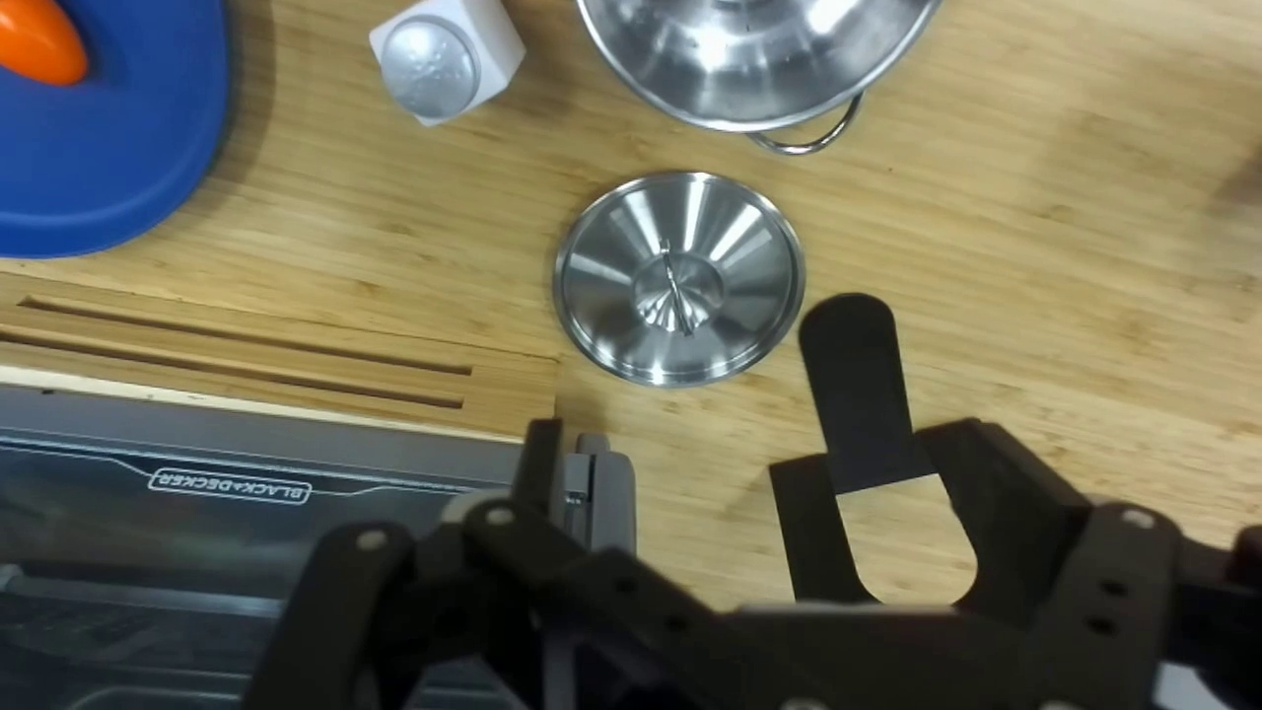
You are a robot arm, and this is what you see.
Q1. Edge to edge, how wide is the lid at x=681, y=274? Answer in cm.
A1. Best guess: 12.0 cm.

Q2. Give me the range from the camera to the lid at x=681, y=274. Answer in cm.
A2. Looks like 34.7 cm.

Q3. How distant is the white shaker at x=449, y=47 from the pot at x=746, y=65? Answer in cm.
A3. Approximately 11.5 cm.

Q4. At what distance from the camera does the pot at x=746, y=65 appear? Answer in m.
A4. Depth: 0.280 m.

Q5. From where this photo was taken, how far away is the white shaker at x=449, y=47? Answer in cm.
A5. I'd estimate 22.9 cm.

